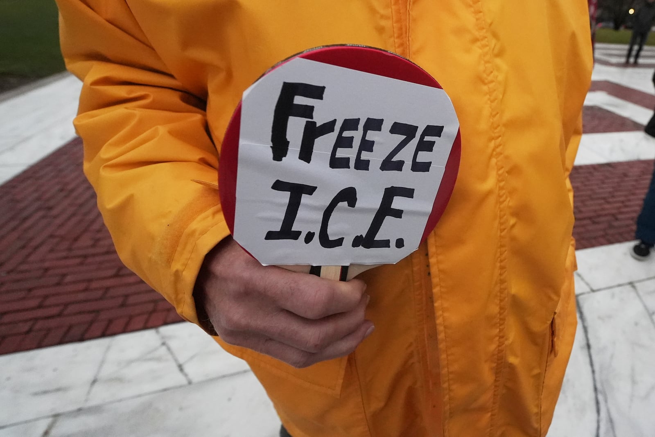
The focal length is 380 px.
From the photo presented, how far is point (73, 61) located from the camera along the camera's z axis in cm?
72

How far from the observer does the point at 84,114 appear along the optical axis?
670 mm

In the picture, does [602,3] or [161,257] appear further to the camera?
[602,3]

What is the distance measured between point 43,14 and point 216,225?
4.83 m

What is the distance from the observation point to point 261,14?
52 centimetres

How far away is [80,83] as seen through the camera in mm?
6605

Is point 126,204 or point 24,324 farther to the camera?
point 24,324

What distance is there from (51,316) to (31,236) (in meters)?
1.01

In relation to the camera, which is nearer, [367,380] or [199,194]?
[199,194]

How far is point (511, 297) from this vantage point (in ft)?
2.08

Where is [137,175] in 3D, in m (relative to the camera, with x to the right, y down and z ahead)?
(-0.30, -0.07, 0.60)

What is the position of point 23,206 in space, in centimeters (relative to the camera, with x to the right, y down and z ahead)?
(-256, -10, 317)

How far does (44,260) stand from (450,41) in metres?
3.00

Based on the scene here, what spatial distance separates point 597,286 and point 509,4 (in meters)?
2.38

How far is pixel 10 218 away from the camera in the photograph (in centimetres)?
302

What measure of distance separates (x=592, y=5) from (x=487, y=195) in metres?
3.41

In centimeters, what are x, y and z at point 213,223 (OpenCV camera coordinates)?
(-16, 1, 54)

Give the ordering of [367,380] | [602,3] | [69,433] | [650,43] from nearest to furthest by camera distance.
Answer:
[367,380] < [69,433] < [650,43] < [602,3]

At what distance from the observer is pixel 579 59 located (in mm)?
643

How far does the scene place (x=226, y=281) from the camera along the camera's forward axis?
0.53 metres

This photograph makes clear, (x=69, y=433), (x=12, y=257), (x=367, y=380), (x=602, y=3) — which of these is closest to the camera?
(x=367, y=380)

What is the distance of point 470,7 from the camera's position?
0.53 meters

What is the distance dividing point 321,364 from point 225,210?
37cm
